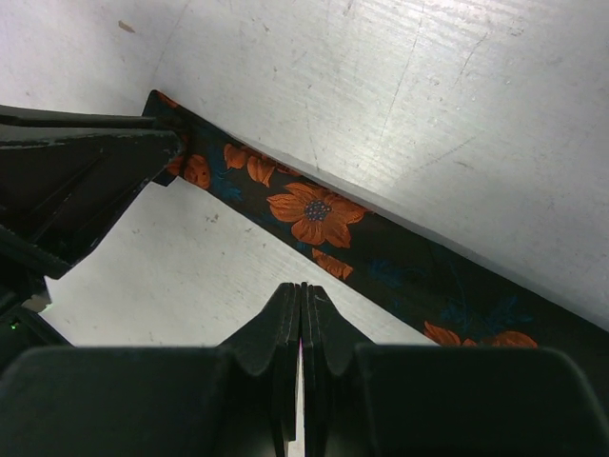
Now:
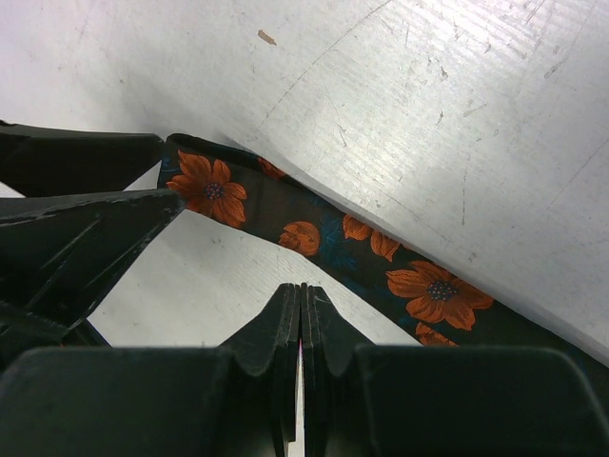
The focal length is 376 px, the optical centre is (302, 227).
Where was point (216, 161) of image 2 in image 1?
hidden
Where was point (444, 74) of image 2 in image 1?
[267, 30]
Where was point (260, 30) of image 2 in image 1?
[119, 21]
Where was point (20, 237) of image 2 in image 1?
moved
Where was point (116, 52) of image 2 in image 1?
[16, 66]
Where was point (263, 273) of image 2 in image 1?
[178, 254]
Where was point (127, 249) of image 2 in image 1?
moved
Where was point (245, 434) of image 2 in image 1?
on the gripper
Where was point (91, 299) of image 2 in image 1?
moved
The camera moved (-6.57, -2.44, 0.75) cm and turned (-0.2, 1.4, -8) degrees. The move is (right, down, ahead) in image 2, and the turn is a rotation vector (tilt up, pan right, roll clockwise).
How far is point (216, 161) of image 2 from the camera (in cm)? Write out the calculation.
In image 1: hidden, so can't triangulate
Depth by eye: about 19.0 cm
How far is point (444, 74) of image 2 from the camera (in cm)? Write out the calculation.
In image 1: (267, 30)
Lens distortion: small
Corrected for the turn = (267, 30) rotated by (0.2, -1.4, 8) degrees = (286, 24)
Parallax in x = 286 - 444 = -158 px
Pixels from centre = 286 - 302 = -16 px
Depth = (focal length * move right - pixels from centre * move ahead) / parallax = (376 * (-6.57) - (-16) * 0.75) / (-158) = (-2470.32 - (-12)) / (-158) = -2458.32 / (-158) = 15.6 cm
